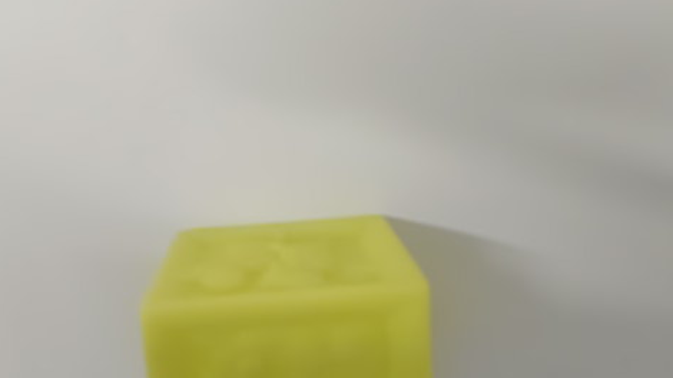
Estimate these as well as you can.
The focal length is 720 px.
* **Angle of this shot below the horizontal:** 78°
